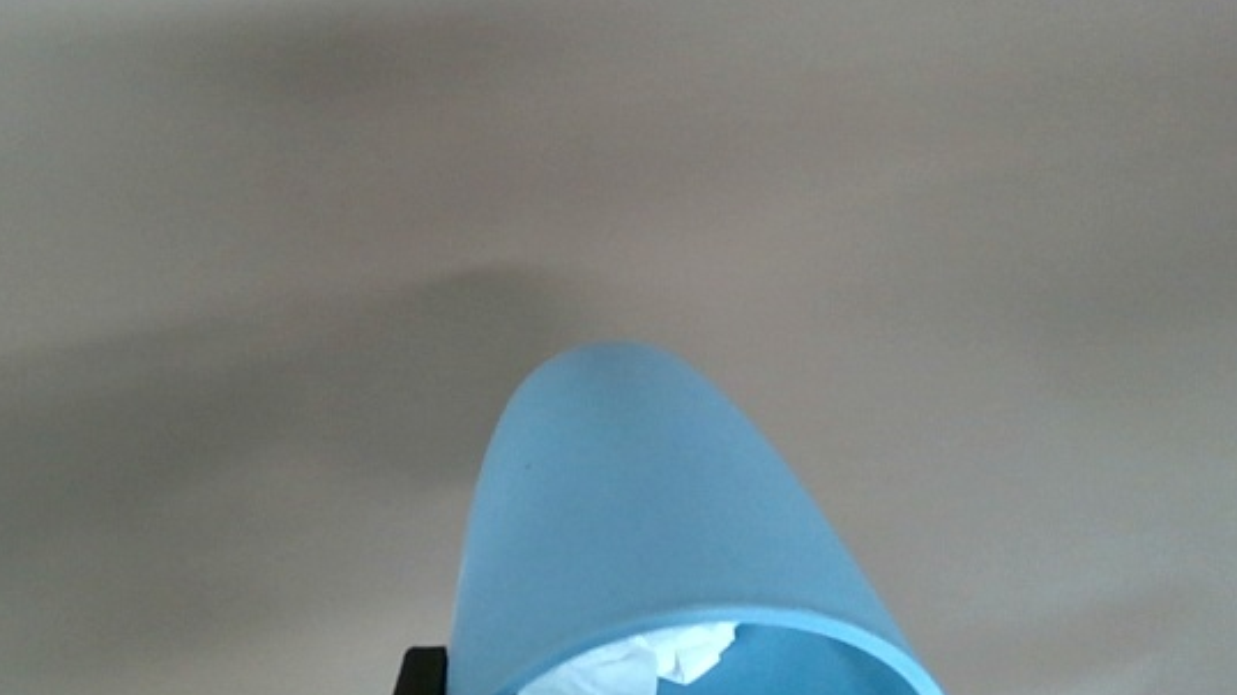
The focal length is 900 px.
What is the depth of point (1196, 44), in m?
0.336
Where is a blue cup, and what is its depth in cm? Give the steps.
Pixel: (636, 512)
Edges: (456, 605), (887, 614)
Size in the image = √((887 - 456)² + (614 - 605)²) = 431 px
True size ≈ 6.9 cm
Distance from the camera = focal length × true size / size in the image = 900 × 6.9 / 431 = 14.4 cm
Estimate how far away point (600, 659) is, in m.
0.192
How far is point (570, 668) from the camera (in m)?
0.188
